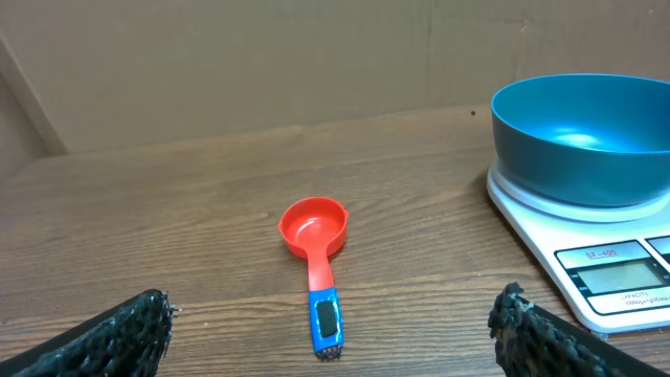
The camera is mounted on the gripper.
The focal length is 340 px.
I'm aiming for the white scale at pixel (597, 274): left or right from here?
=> right
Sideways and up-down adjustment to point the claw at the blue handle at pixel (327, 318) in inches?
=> left: 0.2 and down: 4.8
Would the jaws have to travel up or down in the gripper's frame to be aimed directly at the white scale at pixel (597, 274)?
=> down
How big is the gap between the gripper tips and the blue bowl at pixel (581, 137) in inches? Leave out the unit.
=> 14.9
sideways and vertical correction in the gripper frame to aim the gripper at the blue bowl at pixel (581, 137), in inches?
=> right: 10.2 and down: 1.4
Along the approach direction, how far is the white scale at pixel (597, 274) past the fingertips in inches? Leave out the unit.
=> 4.9
